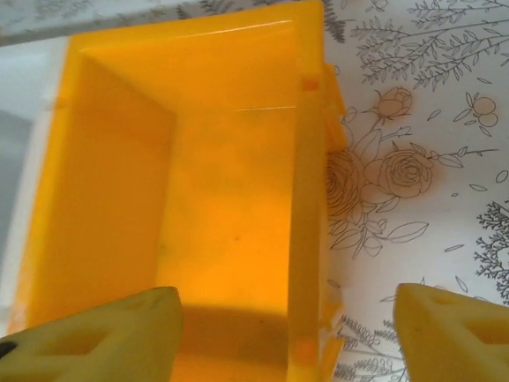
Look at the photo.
How far away from the fingertips is the yellow-orange bin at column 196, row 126, in centimeters? Round it. Say it as you would aloud. Answer: fifteen centimetres
